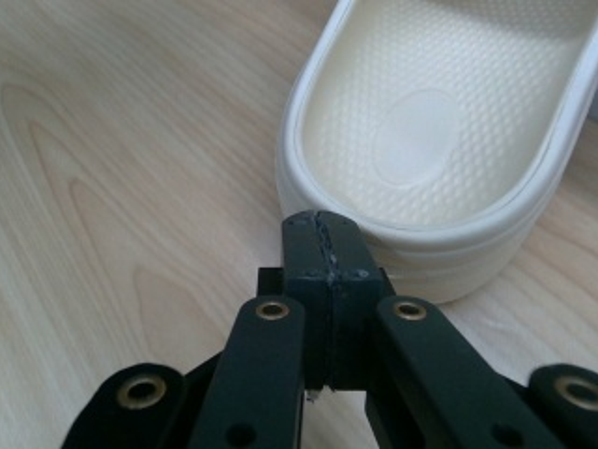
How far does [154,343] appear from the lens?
141mm

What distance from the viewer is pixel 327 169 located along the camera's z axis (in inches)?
5.14

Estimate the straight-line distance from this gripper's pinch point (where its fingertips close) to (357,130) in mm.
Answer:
50

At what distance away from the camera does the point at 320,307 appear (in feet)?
0.257

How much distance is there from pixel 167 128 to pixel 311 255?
5.27 inches

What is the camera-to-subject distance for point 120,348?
5.57 inches

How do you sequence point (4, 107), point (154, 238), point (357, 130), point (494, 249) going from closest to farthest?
point (494, 249) → point (357, 130) → point (154, 238) → point (4, 107)

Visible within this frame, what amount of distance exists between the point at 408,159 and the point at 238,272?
72mm

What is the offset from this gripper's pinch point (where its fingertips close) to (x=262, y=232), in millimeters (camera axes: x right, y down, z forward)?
(-19, -3, 47)

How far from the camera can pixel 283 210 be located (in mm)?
149

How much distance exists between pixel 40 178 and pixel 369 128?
15.0cm

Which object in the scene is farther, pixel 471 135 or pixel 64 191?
pixel 64 191

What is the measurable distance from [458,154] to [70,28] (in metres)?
0.231

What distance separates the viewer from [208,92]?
7.83 inches

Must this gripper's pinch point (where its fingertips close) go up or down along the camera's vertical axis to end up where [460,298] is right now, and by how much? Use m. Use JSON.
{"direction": "down", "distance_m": 0.019}

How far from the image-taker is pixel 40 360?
5.58 inches

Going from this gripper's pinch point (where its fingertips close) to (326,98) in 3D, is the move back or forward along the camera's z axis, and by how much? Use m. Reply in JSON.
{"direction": "forward", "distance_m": 0.030}

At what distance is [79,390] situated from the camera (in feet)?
0.446

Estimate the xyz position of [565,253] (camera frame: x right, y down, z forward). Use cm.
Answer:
(9.4, 1.0, 14.7)

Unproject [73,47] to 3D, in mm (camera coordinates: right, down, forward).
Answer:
(-128, -101, 225)

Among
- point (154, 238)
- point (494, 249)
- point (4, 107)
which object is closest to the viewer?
point (494, 249)

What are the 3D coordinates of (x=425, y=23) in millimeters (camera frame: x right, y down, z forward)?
(50, -80, 162)

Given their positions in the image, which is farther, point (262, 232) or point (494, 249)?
point (262, 232)

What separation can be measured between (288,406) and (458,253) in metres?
0.083

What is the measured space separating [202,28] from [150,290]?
0.498 ft

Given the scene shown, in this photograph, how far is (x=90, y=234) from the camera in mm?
165
